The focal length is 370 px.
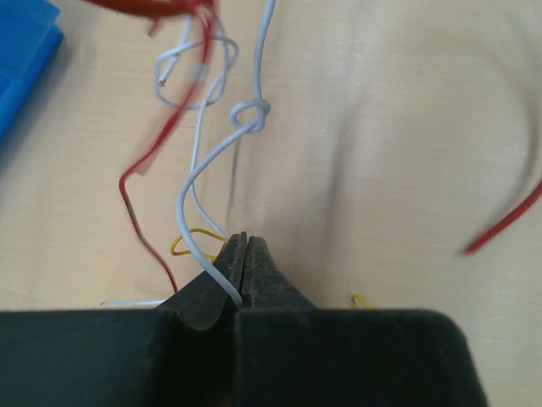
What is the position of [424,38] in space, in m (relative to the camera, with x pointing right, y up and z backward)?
(0.065, 0.070, -0.155)

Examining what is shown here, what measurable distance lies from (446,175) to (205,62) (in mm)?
125

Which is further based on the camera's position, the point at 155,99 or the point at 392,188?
the point at 155,99

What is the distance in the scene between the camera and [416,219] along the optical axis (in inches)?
6.09

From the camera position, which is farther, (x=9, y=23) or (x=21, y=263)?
(x=21, y=263)

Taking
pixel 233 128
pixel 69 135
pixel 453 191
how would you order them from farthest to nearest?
pixel 69 135
pixel 233 128
pixel 453 191

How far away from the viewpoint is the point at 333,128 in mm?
165

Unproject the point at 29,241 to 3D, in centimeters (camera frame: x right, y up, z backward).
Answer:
(-14.5, -2.3, -21.5)

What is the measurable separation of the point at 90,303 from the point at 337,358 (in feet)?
0.671

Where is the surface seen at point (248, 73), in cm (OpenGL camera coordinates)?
(-1.1, 6.3, -17.7)

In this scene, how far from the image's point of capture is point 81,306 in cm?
20.3

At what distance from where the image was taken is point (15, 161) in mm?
220

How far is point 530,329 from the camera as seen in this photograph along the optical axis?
0.142m

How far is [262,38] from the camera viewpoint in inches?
6.91

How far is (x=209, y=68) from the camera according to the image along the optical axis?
0.183 meters

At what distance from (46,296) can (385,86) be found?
215 millimetres

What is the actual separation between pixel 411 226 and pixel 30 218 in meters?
0.212

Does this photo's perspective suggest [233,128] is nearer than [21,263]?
Yes

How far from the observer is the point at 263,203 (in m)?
0.174

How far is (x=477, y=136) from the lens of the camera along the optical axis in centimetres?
14.9

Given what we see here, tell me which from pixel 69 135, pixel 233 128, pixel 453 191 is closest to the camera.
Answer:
pixel 453 191

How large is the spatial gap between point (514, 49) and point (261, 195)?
0.391ft

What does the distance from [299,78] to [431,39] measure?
0.189ft
